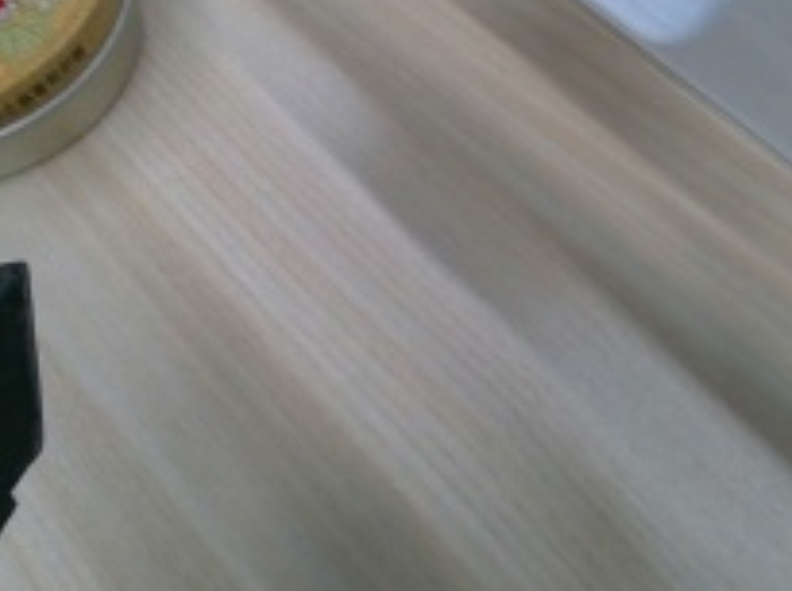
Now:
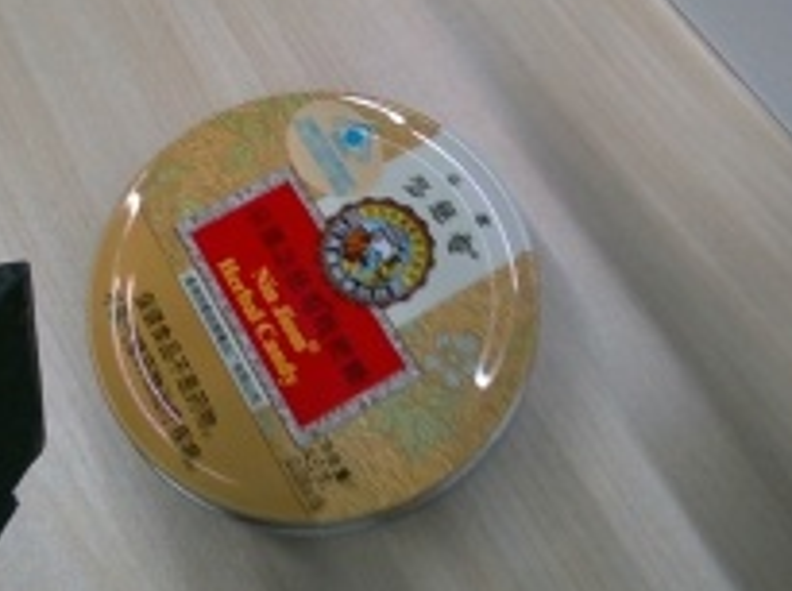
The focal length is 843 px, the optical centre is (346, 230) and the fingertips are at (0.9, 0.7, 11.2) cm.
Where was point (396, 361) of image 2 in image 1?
out of view
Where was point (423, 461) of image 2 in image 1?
[20, 63]
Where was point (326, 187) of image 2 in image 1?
out of view
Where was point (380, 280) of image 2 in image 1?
out of view
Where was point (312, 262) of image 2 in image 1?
out of view
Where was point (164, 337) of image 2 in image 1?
out of view
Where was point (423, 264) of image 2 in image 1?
out of view
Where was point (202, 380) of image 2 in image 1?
out of view
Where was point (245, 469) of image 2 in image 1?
out of view
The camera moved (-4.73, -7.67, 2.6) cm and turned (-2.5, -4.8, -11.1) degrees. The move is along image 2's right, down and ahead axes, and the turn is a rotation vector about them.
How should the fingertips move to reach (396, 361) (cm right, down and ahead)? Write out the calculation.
Same point in image 1: out of view, so can't triangulate
Depth by eye ≈ 12.5 cm
Right of the camera = (x − centre x) × depth ÷ focal length = (396 − 346) × 12.5 ÷ 843 = 0.7 cm
Down from the camera = (y − centre y) × depth ÷ focal length = (361 − 230) × 12.5 ÷ 843 = 1.9 cm
From the fingertips = (right, down, depth) − fingertips = (0.7, 1.9, 12.5) − (0.9, 0.7, 11.2) = (-0.2, 1.2, 1.3) cm
Between the fingers? maybe
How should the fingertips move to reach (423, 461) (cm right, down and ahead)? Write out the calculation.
Same point in image 1: (20, 63)
Lens distortion: small
Corrected for the turn = (20, 63) rotated by (2.5, 4.8, 11.1) degrees = (136, -23)
Disparity in y = -23 − 461 = -484 px
Pixels from centre = -23 − 230 = -253 px
Depth = (focal length × move down − pixels from centre × move ahead) ÷ disparity = (843 × (-7.67) − (-253) × 2.6) ÷ (-484) = (-6465.81 − (-657.8)) ÷ (-484) = -5808.01 ÷ (-484) = 12.0 cm
Right of the camera = (x − centre x) × depth ÷ focal length = (423 − 346) × 12.0 ÷ 843 = 1.1 cm
Down from the camera = (y − centre y) × depth ÷ focal length = (461 − 230) × 12.0 ÷ 843 = 3.3 cm
From the fingertips = (right, down, depth) − fingertips = (1.1, 3.3, 12.0) − (0.9, 0.7, 11.2) = (0.2, 2.6, 0.8) cm
Between the fingers? no
